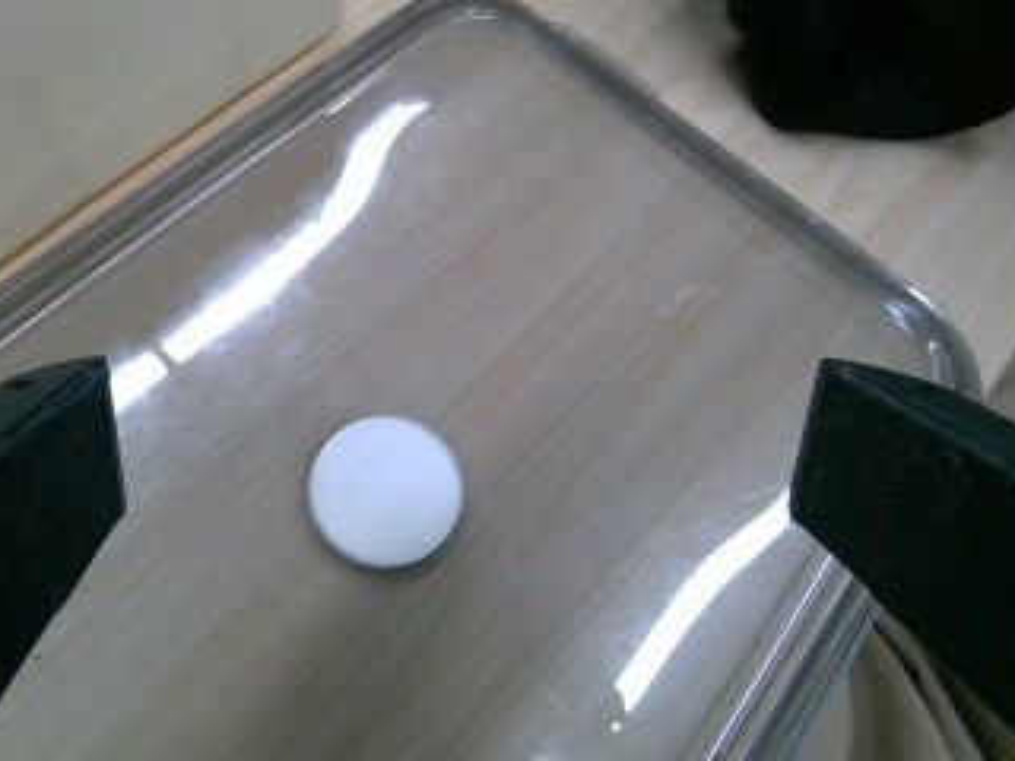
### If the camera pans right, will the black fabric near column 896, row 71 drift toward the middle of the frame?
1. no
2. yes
2. yes

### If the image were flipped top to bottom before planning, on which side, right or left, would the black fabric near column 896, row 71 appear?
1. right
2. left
1. right

